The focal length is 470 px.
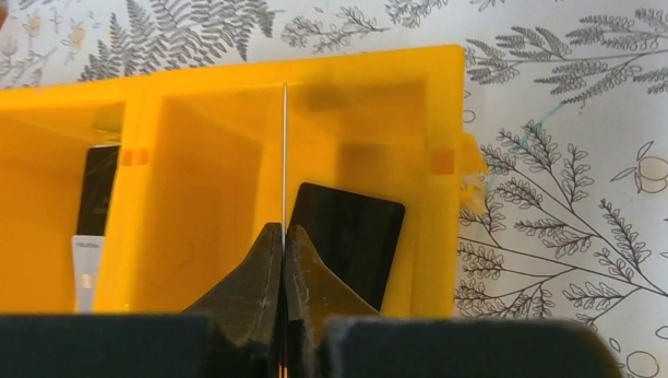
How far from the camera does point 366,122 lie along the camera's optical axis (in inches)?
7.53

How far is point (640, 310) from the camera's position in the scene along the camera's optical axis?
178mm

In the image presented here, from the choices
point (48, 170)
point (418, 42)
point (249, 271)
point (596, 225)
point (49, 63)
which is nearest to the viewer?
point (249, 271)

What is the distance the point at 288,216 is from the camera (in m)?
0.230

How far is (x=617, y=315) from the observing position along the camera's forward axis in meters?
0.180

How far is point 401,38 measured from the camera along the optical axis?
0.228 meters

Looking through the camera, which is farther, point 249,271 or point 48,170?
point 48,170

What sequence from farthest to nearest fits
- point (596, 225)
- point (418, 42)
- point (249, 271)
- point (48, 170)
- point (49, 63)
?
point (49, 63) > point (48, 170) > point (418, 42) > point (596, 225) > point (249, 271)

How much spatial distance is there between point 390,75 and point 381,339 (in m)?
0.121

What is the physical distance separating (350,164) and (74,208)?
0.552 feet

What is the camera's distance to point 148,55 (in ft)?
0.955

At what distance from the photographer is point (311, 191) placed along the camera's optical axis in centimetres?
22.6

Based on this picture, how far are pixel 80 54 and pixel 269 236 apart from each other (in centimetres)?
27.2

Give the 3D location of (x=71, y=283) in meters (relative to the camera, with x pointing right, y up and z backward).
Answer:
(-0.154, -0.056, -0.264)

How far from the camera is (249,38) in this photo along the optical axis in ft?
0.861

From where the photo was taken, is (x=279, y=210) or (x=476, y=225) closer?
(x=476, y=225)

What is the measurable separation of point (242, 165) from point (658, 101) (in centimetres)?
16.8

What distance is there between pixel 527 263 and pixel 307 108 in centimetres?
10.5

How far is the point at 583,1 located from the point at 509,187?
8.2 centimetres

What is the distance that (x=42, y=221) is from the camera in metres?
0.247

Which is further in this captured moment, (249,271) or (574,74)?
(574,74)

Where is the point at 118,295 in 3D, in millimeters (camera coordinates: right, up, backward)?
(-81, -40, -170)

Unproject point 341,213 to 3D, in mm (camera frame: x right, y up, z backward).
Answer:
(3, -11, -219)
